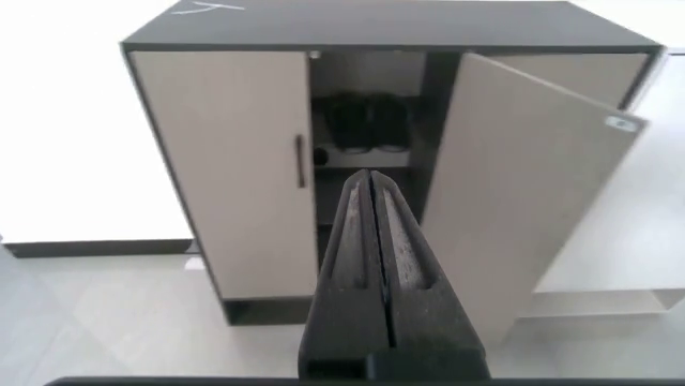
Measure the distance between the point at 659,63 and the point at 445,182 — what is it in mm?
313

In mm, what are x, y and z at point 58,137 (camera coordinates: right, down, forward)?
(-600, -130, 732)

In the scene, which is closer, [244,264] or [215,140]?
[215,140]

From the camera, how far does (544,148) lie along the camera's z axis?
418 millimetres

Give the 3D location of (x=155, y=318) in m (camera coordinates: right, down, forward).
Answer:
(-0.462, 0.297, 0.863)

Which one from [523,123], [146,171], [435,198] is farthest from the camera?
[146,171]

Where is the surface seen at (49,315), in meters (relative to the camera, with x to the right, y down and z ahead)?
(-0.722, 0.288, 0.855)

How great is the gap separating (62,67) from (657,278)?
1.37 metres

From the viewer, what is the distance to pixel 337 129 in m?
0.59

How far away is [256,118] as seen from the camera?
1.536ft

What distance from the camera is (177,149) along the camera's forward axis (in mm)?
492

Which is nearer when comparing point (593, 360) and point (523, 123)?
point (523, 123)

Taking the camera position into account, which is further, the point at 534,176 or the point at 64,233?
the point at 64,233

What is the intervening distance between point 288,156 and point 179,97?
16.2 cm

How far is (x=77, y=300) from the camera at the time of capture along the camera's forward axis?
0.89m

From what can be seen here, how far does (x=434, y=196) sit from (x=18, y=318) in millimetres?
1025

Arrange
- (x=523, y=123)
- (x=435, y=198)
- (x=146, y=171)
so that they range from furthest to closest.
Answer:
(x=146, y=171)
(x=435, y=198)
(x=523, y=123)

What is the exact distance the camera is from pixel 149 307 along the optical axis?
884 mm

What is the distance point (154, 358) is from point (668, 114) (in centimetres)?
107.2

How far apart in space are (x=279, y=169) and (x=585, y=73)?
44.2cm

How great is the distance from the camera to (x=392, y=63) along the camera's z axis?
0.68 m

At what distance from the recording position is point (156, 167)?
805mm

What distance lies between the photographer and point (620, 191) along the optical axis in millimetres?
615
